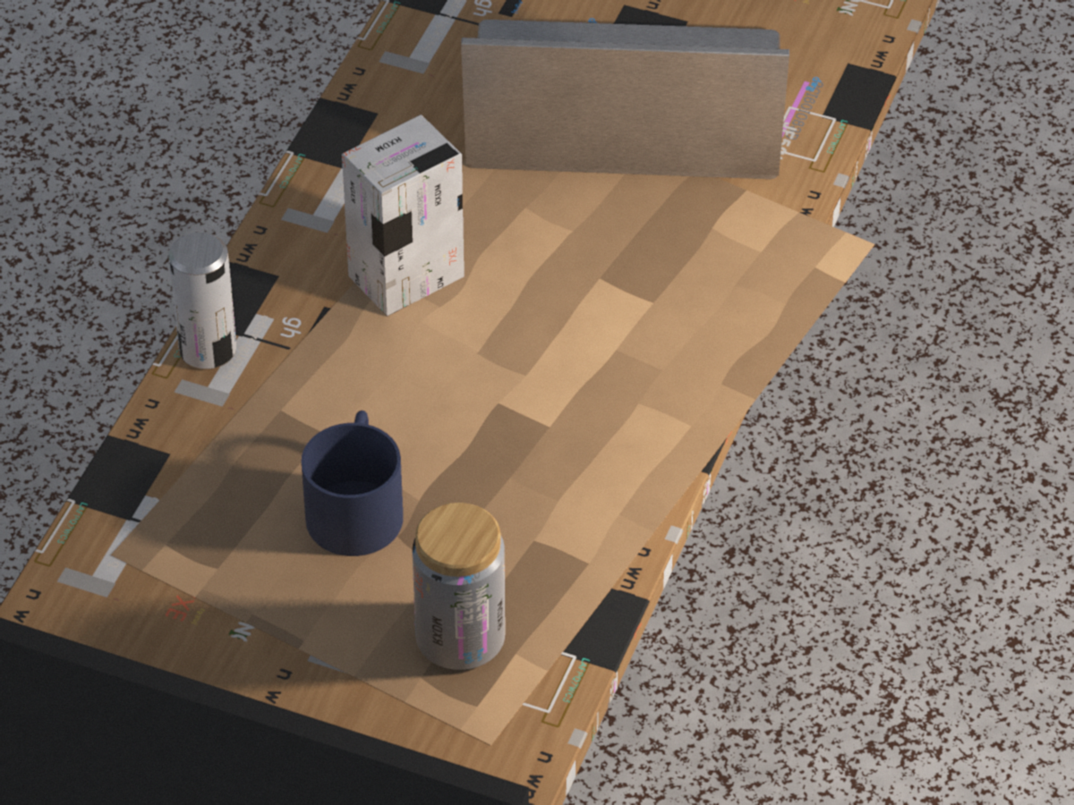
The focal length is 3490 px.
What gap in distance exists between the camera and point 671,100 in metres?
3.285

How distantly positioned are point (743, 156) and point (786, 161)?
0.066 meters

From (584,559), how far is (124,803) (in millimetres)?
455

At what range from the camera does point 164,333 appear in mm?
4287

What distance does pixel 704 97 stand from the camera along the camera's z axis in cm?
327.9

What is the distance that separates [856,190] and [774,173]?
3.600 ft

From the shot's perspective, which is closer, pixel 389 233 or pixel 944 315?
pixel 389 233

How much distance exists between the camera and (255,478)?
3.129 meters

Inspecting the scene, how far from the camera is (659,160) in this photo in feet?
11.043

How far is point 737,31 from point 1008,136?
109.2 cm

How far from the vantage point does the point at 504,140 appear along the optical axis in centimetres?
335.2

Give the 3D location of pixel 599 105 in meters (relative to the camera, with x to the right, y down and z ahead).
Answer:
(0.059, -0.281, 3.298)

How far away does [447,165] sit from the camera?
317.5 centimetres

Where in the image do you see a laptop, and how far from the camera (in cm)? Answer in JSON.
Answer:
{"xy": [624, 98], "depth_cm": 328.7}

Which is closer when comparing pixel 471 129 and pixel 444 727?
pixel 444 727

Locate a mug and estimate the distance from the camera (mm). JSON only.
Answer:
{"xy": [353, 487], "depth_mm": 3117}

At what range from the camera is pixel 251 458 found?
10.320 feet

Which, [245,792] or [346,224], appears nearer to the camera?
[245,792]

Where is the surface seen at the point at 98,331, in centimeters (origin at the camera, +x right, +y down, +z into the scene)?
(-53.9, -8.8, 428.9)
